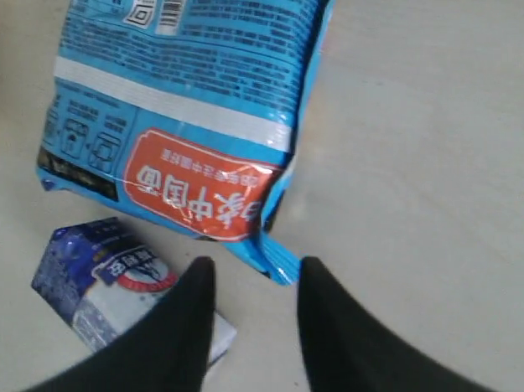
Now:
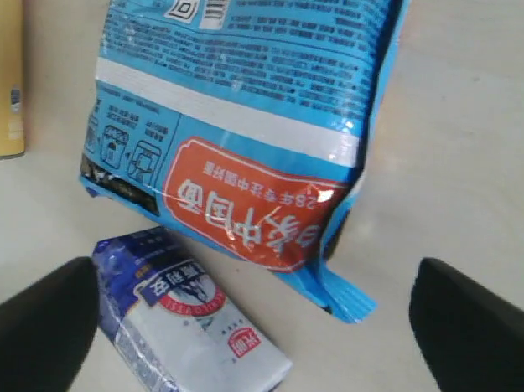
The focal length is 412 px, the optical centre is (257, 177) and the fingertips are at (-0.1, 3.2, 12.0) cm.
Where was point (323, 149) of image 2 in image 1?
[262, 136]
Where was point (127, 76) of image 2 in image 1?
[87, 74]
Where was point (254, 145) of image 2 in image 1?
[205, 134]
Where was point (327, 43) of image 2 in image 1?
[264, 49]
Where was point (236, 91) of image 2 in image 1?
[189, 88]
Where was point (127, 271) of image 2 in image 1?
[85, 256]
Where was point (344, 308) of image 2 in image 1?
[280, 271]
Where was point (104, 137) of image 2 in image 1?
[64, 130]
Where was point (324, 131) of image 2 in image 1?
[263, 121]
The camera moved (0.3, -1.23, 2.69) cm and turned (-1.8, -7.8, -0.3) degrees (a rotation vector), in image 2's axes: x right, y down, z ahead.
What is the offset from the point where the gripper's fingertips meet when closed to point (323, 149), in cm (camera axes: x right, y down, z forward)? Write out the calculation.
Match in image 1: (262, 136)
Lens distortion: small
With the camera's turn undone = (262, 136) rotated by (1.8, 7.8, 0.3) degrees = (319, 123)
Disparity in y = 123 - 149 = -26 px
Pixels from centre = 123 - 177 = -54 px
Depth = (focal length * move down - pixels from centre * move ahead) / disparity = (412 * (-1.23) - (-54) * 2.69) / (-26) = (-506.76 - (-145.26)) / (-26) = -361.5 / (-26) = 13.9 cm
Right of the camera = (x - centre x) * depth / focal length = (323 - 257) * 13.9 / 412 = 2.2 cm
Down from the camera = (y - centre y) * depth / focal length = (149 - 177) * 13.9 / 412 = -0.9 cm
From the fingertips = (right, down, depth) - fingertips = (2.2, -0.9, 13.9) - (-0.1, 3.2, 12.0) = (2.3, -4.1, 1.9) cm
Between the fingers? no
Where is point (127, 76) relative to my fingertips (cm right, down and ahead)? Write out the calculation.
Match in image 1: (87, 74)
Lens distortion: small
With the camera's turn undone = (87, 74) rotated by (1.8, 7.8, 0.3) degrees = (149, 64)
Disparity in x = 149 - 127 = 22 px
Pixels from centre = 149 - 257 = -108 px
Depth = (focal length * move right - pixels from centre * move ahead) / disparity = (412 * 0.3 - (-108) * 2.69) / 22 = (123.6 - (-290.52)) / 22 = 414.12 / 22 = 18.8 cm
Right of the camera = (x - centre x) * depth / focal length = (127 - 257) * 18.8 / 412 = -5.9 cm
Down from the camera = (y - centre y) * depth / focal length = (76 - 177) * 18.8 / 412 = -4.6 cm
From the fingertips = (right, down, depth) - fingertips = (-5.9, -4.6, 18.8) - (-0.1, 3.2, 12.0) = (-5.8, -7.8, 6.8) cm
Between the fingers? no
